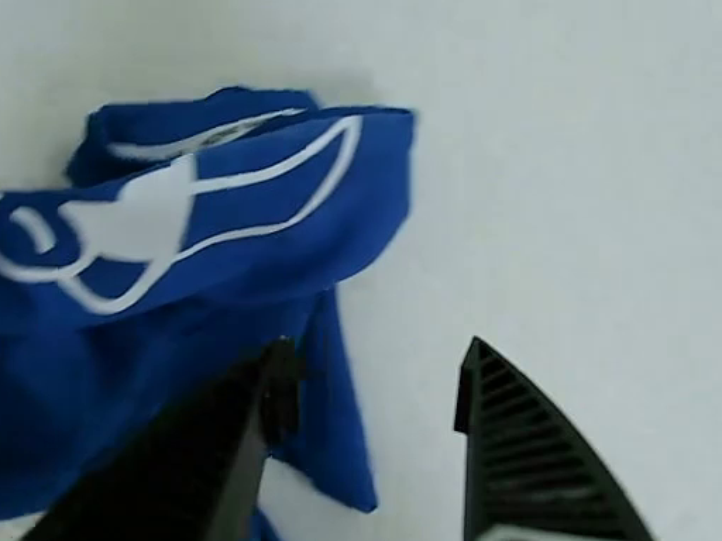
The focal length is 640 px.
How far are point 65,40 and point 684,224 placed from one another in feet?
0.802

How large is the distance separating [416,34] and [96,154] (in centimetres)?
12.4

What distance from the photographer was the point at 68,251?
156mm

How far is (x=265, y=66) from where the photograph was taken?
24.2cm

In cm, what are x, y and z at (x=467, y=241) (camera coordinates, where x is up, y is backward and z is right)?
(1.0, -23.1, 3.8)

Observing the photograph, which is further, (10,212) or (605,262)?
(605,262)

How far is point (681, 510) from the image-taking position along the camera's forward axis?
216 millimetres

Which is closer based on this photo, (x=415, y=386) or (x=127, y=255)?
(x=127, y=255)

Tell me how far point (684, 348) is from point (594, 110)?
8.7 cm

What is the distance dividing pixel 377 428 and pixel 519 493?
0.147 metres

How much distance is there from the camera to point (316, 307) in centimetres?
22.1

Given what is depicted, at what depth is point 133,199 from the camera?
15.7 centimetres

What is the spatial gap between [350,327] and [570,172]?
9.5 cm

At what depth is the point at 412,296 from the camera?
23.2cm

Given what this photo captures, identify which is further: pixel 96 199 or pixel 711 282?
pixel 711 282

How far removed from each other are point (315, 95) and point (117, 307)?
0.117 meters

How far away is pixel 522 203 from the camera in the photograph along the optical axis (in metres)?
0.229

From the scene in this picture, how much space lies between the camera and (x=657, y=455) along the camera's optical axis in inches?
8.59

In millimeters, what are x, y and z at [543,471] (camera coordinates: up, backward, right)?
(-29, -92, 26)

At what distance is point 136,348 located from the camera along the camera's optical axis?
201mm

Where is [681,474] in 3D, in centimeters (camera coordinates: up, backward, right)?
(-6.7, -21.7, 10.6)
